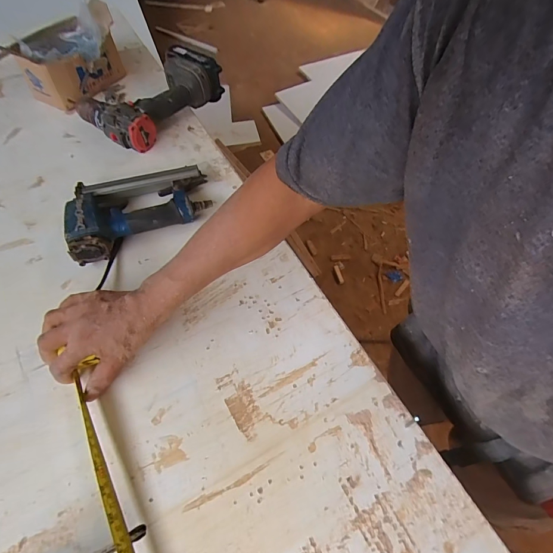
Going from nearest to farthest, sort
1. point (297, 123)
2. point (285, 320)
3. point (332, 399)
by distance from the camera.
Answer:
point (332, 399) → point (285, 320) → point (297, 123)

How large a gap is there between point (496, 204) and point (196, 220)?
40.9 cm

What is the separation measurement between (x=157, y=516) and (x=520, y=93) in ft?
1.431

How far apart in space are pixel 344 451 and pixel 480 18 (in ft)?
1.234

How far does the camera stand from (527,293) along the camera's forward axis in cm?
22.6

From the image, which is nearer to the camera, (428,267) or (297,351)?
(428,267)

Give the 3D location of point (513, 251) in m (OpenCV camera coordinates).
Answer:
(0.149, -0.016, 0.220)

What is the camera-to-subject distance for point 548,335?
239mm

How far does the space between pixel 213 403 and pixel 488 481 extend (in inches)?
18.21

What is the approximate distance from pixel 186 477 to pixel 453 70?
0.405 meters

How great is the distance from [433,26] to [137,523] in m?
0.458

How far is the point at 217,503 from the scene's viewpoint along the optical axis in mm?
348

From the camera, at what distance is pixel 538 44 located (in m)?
0.165

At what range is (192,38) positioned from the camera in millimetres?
2181

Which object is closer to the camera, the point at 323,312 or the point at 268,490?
the point at 268,490

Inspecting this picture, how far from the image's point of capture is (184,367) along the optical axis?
16.43 inches

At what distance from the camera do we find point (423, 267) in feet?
1.050

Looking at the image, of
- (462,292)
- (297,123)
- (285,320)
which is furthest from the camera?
(297,123)

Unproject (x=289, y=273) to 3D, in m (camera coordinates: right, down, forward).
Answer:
(0.019, -0.005, 0.494)

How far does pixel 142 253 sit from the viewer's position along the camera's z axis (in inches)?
19.59

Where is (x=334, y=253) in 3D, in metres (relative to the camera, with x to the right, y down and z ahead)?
(0.241, -0.096, 1.473)

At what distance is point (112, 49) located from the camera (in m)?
0.667

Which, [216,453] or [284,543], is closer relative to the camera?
[284,543]
